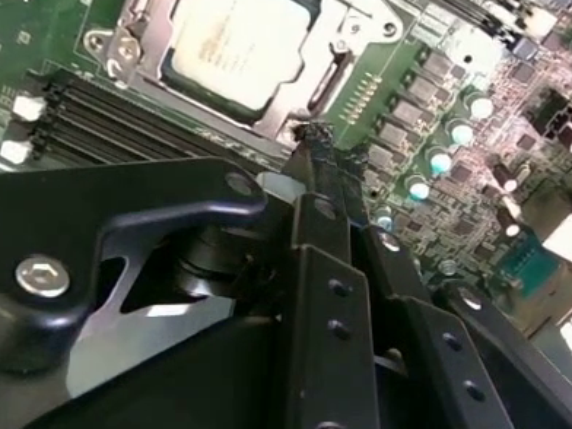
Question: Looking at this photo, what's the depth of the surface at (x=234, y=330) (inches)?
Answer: 3.3

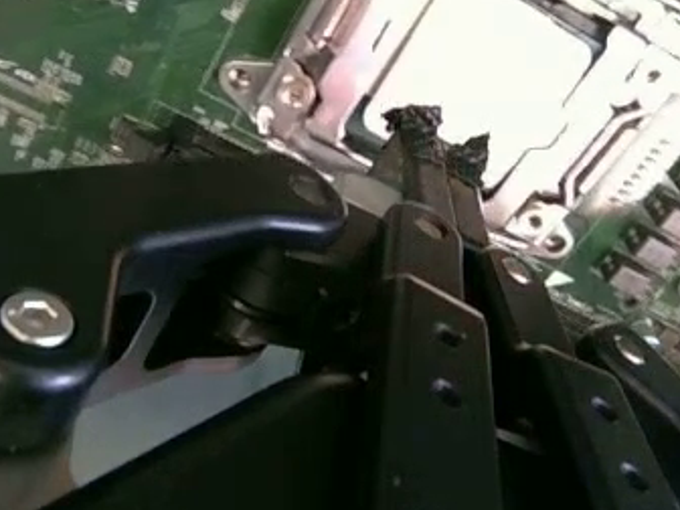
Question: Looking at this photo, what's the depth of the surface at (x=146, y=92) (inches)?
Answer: 7.6

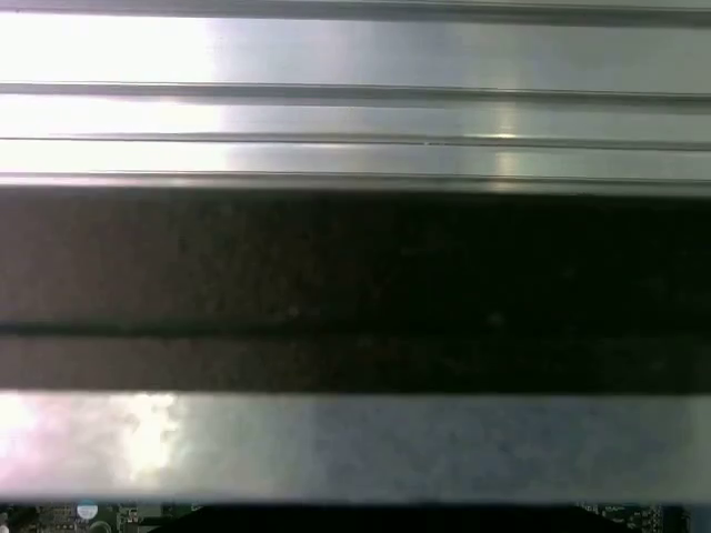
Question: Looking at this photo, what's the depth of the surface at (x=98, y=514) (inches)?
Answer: 6.7

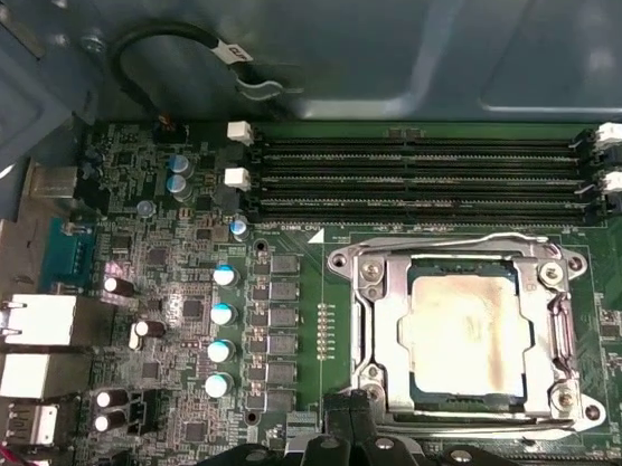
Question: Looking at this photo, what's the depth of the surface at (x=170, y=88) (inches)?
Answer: 6.9

